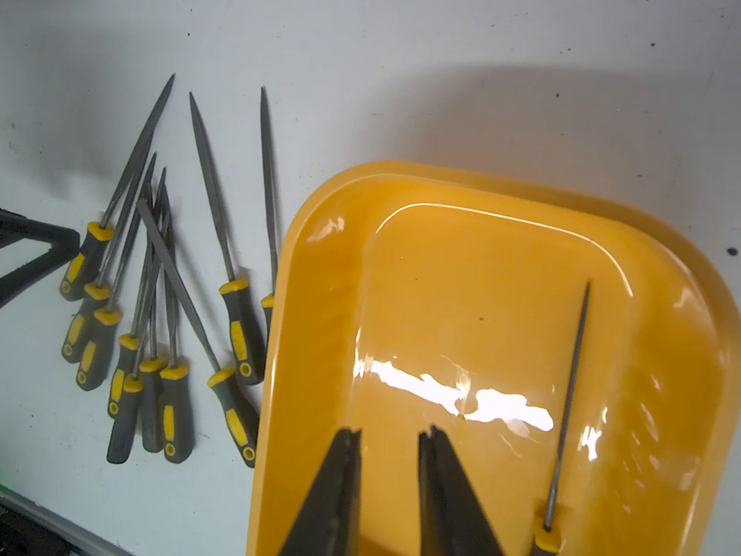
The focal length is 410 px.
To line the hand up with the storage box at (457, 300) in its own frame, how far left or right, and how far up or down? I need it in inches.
1.5 inches right / 1.6 inches down
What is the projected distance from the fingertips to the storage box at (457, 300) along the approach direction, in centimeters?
Around 11.0 centimeters
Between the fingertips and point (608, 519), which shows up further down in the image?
Point (608, 519)
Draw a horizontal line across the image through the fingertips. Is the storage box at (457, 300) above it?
Yes
